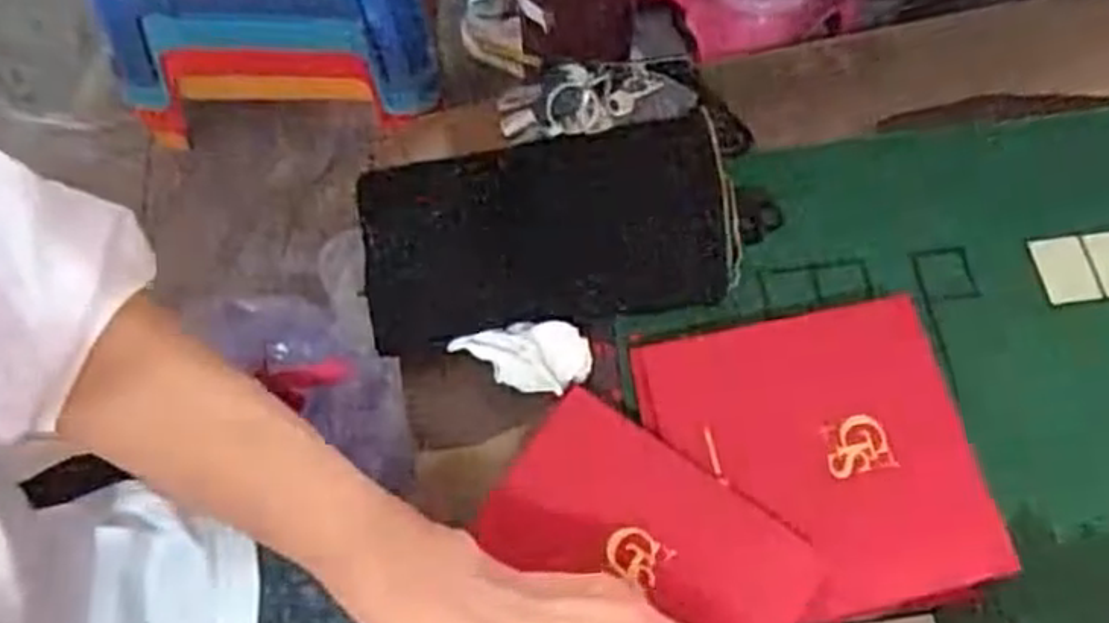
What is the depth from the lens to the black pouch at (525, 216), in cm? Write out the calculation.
Opposite edges: (365, 266), (735, 202)
True size across the line of sight ≈ 20.3 cm
Apparent size = √((735 − 365)² + (266 − 202)²) = 375 px
Focal length ≈ 980 px
Depth = focal length × true size / apparent size = 980 × 20.3 / 375 = 53.1 cm
